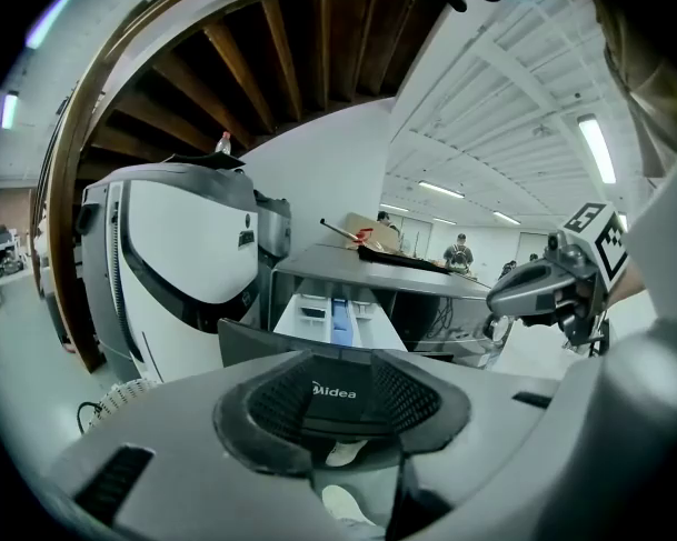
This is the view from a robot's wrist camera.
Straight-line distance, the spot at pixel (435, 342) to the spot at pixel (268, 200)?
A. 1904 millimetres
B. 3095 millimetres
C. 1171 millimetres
C. 1171 millimetres
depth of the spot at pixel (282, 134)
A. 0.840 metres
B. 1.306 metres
B. 1.306 metres
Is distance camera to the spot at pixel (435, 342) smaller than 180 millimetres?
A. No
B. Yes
A. No
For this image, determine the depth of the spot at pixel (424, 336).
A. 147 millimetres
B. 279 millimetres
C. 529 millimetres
B. 279 millimetres
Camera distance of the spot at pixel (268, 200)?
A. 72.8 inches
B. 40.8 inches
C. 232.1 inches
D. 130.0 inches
B. 40.8 inches
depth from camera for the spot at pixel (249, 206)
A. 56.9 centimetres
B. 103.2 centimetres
A. 56.9 centimetres
